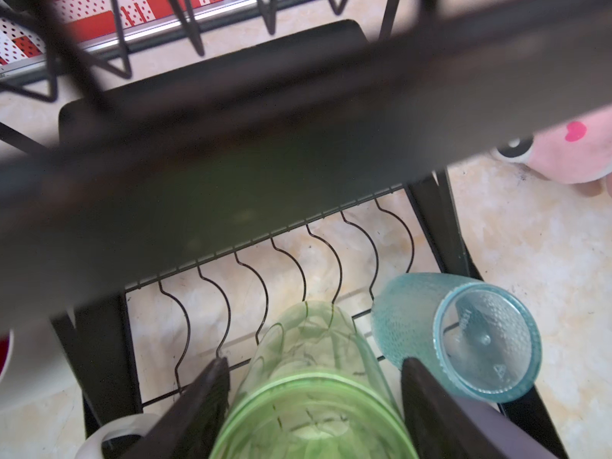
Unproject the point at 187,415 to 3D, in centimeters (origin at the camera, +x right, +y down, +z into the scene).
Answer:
(-3.1, 4.6, 6.9)

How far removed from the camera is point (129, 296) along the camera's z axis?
235 mm

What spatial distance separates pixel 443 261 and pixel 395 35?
0.20 meters

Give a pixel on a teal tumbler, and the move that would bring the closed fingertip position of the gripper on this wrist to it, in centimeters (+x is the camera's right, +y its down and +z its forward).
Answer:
[459, 334], offset (7.9, 0.3, 4.0)

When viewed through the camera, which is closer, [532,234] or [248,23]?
[532,234]

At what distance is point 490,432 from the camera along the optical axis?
0.508ft

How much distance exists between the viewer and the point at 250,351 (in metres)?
0.23

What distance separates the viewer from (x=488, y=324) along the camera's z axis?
136mm

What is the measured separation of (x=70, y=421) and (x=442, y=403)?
0.32 metres

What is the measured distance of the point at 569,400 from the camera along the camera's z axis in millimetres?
226

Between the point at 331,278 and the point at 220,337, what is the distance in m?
0.11

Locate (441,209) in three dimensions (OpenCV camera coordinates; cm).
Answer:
(11.0, -1.6, 20.5)

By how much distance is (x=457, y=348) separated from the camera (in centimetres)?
13.3

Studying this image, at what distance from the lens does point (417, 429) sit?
79mm

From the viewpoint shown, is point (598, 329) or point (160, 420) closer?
point (160, 420)

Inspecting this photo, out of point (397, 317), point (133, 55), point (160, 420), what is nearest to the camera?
point (160, 420)

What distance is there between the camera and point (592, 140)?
0.703 ft

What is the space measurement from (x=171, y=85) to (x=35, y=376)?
0.773ft
